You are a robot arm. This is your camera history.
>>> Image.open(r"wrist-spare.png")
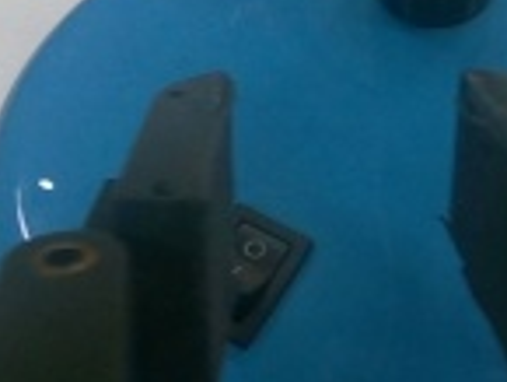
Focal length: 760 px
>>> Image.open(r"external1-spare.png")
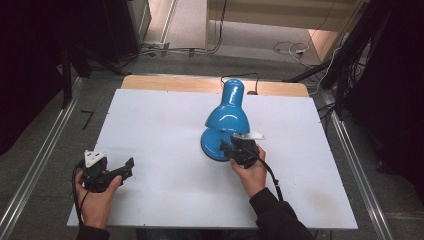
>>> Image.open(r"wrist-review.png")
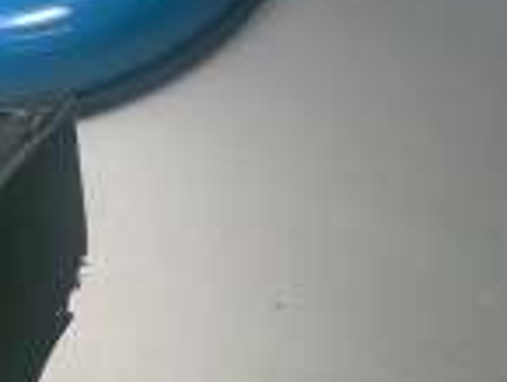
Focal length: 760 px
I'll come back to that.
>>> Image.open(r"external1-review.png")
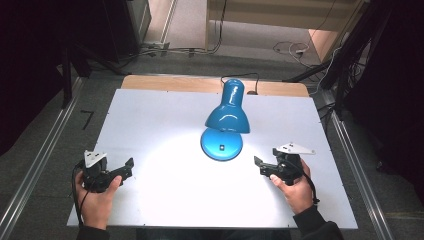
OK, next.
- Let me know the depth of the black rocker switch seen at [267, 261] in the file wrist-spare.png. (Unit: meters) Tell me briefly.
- That's 0.125 m.
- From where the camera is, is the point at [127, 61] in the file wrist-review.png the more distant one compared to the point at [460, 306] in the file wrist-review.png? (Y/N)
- Y
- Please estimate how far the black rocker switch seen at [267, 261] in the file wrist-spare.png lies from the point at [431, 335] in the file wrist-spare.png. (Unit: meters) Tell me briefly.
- It comes to 0.028 m.
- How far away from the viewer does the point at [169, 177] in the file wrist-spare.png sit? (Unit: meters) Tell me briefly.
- It's 0.080 m away.
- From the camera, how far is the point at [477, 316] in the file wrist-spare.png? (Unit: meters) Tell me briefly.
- Somewhere near 0.119 m.
